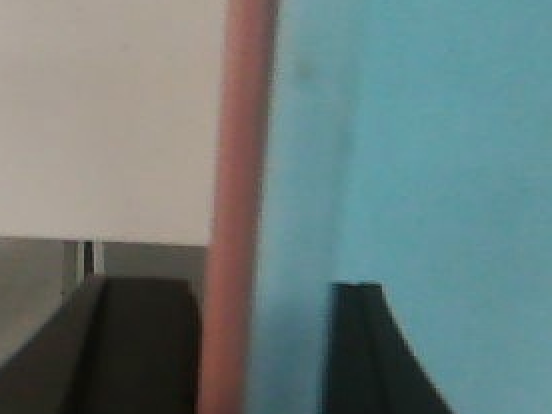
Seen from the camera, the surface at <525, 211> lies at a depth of 20.9 cm.
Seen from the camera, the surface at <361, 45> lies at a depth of 22.8 cm.
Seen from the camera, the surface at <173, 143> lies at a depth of 27.3 cm.
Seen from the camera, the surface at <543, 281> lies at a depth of 21.5 cm.
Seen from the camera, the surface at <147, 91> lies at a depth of 26.7 cm.
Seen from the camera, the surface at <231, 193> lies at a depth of 18.8 cm.
